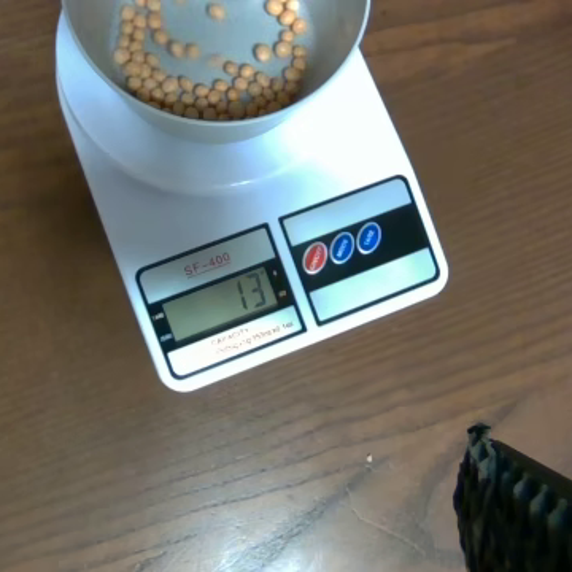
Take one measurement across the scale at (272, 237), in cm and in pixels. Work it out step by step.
Actual size ≈ 15.0 cm
Edges: (98, 213), (385, 110)
Apparent size = √((385 − 98)² + (213 − 110)²) = 305 px
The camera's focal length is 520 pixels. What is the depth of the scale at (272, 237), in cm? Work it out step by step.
Depth = focal length × actual size ÷ apparent size = 520 × 15.0 ÷ 305 = 25.6 cm
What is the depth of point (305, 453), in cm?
25.3
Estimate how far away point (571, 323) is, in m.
0.268
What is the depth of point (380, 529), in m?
0.249
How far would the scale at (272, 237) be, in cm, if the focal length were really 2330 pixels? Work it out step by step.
Depth = focal length × actual size ÷ apparent size = 2330 × 15.0 ÷ 305 = 114.6 cm
